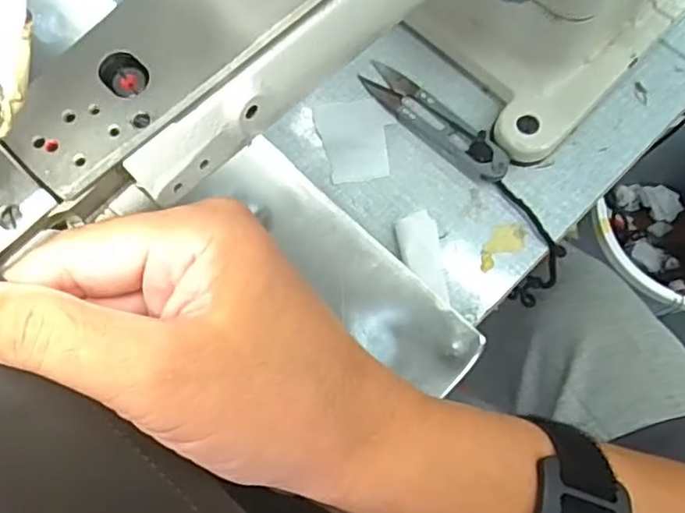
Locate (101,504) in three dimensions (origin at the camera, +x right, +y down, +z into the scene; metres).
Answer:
(-0.066, 0.068, 0.171)

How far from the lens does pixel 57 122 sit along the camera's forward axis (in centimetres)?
19.3

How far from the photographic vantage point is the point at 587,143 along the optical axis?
35.3 centimetres

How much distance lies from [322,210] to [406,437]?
0.163 m

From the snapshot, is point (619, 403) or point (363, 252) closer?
point (363, 252)

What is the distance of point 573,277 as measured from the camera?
0.492 metres

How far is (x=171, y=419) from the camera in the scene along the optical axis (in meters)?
0.158

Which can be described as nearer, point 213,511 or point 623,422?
point 213,511

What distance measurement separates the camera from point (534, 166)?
351mm

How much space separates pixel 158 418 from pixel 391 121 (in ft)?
0.808

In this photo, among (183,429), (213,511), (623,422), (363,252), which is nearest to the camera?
(183,429)

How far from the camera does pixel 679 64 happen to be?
14.25 inches

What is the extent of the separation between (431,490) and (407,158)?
21.3 cm

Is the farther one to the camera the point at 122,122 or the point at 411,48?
the point at 411,48

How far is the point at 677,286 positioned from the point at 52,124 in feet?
3.040

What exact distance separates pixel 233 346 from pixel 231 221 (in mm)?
39

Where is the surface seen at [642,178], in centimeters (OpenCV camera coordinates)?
(48.3, -12.6, 100.5)

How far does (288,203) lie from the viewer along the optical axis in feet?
1.060

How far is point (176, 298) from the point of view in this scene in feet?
0.586

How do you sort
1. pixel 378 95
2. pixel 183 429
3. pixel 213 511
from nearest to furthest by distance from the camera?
1. pixel 183 429
2. pixel 213 511
3. pixel 378 95

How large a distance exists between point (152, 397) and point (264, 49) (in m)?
0.113

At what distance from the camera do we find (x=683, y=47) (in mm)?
365

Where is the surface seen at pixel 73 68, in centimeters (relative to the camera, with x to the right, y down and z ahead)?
(-8.5, -5.9, 19.7)
